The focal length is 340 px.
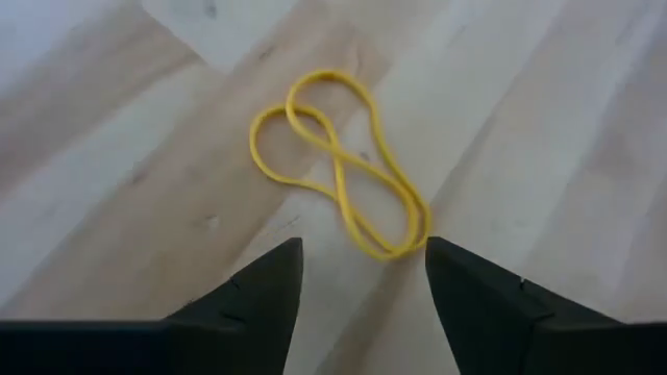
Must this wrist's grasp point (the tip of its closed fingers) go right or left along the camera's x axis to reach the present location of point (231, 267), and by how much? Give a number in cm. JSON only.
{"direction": "left", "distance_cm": 4.5}

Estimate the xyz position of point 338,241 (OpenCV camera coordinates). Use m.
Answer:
(0.001, 0.018, 0.121)

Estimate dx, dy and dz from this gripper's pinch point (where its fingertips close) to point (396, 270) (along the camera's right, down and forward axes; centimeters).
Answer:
(1.2, 1.0, 1.5)

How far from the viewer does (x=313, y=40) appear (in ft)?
0.414

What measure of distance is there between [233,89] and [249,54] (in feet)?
0.047

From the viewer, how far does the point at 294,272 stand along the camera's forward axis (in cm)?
9.0

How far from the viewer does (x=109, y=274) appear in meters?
0.104

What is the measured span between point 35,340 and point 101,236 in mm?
81

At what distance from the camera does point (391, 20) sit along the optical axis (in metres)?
0.135

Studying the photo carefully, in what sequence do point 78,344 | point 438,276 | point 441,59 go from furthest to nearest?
point 441,59, point 438,276, point 78,344

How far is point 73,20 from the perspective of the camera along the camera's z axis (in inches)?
4.27

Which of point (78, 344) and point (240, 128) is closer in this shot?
point (78, 344)

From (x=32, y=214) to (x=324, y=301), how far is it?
9.4cm

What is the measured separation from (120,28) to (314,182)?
8.3 centimetres

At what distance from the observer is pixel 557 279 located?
0.457 feet

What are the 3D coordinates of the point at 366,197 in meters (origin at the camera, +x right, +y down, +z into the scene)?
(0.011, 0.002, 0.125)

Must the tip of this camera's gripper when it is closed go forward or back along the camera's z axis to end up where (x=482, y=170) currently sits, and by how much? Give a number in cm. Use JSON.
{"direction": "forward", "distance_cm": 2.7}

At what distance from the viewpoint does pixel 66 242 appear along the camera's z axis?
102mm

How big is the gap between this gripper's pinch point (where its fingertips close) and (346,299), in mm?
22

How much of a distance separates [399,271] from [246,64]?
0.093 metres

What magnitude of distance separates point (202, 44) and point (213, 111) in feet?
0.080

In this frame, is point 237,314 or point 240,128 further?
point 240,128

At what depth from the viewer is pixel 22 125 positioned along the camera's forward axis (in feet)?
0.336

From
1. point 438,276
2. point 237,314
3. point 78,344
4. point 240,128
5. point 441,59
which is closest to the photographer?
point 78,344

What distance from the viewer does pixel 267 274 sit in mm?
77

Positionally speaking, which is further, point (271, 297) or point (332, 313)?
point (332, 313)

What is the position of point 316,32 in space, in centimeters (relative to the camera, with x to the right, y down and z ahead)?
(-0.8, -6.0, 12.7)
